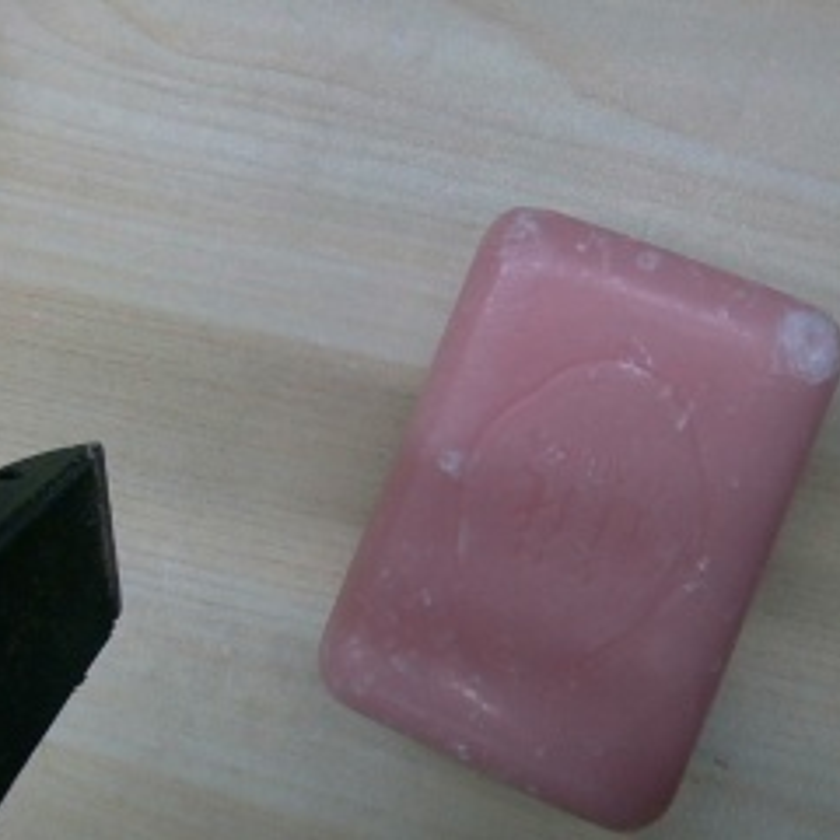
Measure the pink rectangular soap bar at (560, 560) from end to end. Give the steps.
Physical span ≈ 7.6 cm
Edge pixels: (477, 768), (681, 258)
Apparent span = sqrt((681 - 477)^2 + (768 - 258)^2) = 549 px
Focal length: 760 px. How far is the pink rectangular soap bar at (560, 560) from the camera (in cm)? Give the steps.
Distance from the camera = focal length * physical span / apparent span = 760 * 7.6 / 549 = 10.5 cm
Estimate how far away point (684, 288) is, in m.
0.10
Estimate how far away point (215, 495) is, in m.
0.14
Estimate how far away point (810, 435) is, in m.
0.10
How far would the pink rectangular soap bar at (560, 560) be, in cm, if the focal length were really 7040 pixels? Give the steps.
Distance from the camera = focal length * physical span / apparent span = 7040 * 7.6 / 549 = 97.5 cm
